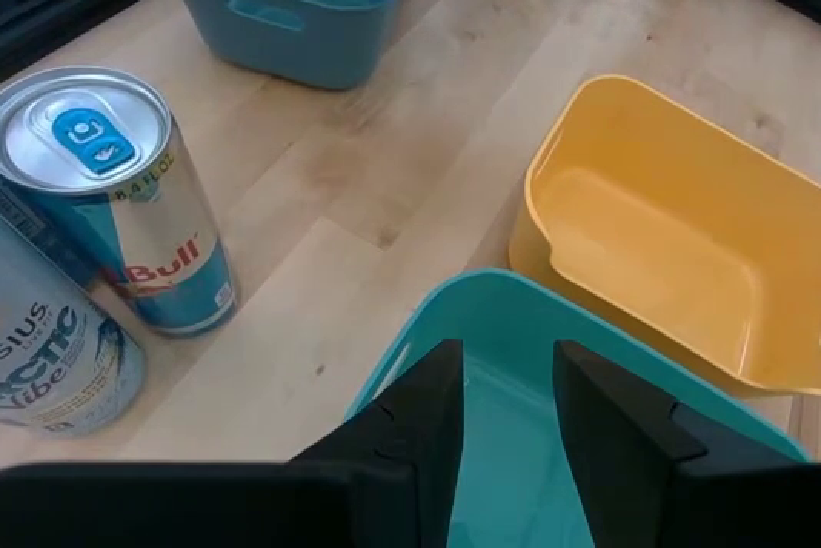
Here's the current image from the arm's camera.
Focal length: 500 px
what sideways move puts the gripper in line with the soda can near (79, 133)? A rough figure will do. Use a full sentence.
The side offset from the fingertips to the soda can near (79, 133) works out to 14 centimeters to the left.
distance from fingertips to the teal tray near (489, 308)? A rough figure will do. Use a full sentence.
The straight-line distance between the gripper tips and the teal tray near (489, 308) is 14 centimeters.
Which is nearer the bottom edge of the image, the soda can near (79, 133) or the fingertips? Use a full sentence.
The fingertips are closer to the bottom edge than the soda can near (79, 133).
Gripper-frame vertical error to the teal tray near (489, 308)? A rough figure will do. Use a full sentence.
The up/down offset of the teal tray near (489, 308) from the tool axis, in the tool frame, is 4 centimeters down.
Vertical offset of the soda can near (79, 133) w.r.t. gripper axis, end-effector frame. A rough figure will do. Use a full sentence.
In the wrist view, the vertical jog that puts the tool tip in line with the soda can near (79, 133) is 4 centimeters up.
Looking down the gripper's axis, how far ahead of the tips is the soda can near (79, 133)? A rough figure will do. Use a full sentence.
Only counting the approach direction, the soda can near (79, 133) is forward of the fingertip plane by 7 centimeters.
